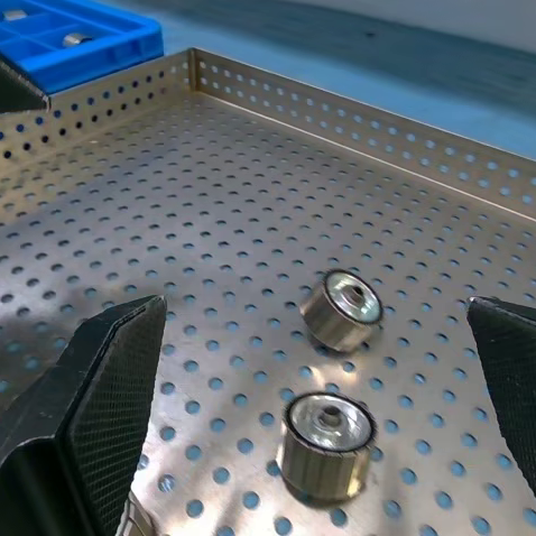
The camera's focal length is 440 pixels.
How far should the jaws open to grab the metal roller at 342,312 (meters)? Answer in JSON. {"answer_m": 0.035}
